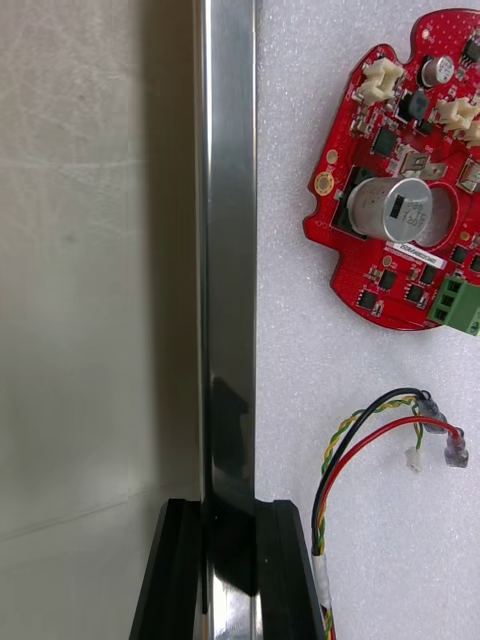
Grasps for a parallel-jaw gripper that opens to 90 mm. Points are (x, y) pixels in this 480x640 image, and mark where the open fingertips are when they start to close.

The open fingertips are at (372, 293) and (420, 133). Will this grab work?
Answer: Yes

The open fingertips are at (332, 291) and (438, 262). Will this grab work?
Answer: No

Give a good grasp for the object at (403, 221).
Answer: [[381, 269], [385, 144]]

